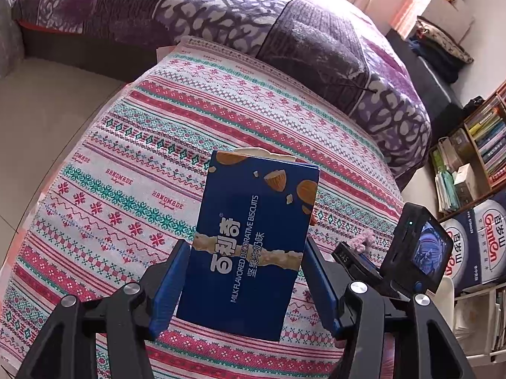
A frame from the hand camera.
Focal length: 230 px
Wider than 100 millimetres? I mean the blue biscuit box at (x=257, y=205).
no
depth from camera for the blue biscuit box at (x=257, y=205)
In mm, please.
approximately 108 millimetres
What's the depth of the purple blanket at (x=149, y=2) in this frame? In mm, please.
approximately 394 millimetres
